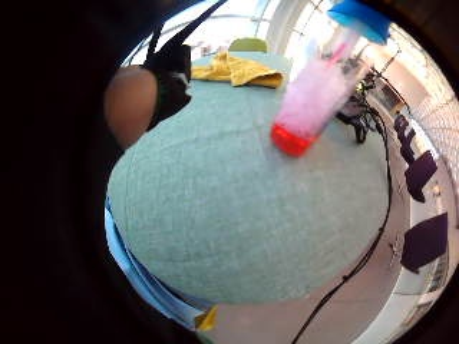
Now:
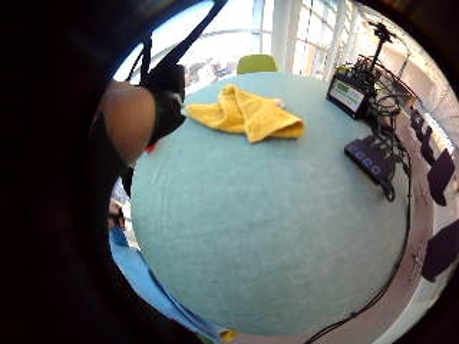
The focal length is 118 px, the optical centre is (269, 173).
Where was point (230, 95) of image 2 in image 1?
[221, 59]
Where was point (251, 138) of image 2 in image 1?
[234, 83]
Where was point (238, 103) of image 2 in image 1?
[227, 63]
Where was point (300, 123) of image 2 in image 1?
[279, 75]
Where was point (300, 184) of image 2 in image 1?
[273, 111]
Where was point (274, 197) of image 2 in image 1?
[248, 116]
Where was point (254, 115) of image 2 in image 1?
[240, 69]
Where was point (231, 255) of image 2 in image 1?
[194, 162]
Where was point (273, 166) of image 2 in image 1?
[250, 99]
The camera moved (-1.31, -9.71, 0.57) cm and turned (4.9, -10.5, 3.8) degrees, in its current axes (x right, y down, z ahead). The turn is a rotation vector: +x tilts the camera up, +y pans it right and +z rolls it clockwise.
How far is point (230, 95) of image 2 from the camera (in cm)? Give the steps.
Match in image 1: (221, 59)
Lens distortion: too large to triangulate
Depth ≈ 25.7 cm
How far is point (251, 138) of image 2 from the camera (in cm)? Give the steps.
Match in image 1: (234, 83)
Lens distortion: too large to triangulate
Depth ≈ 19.7 cm
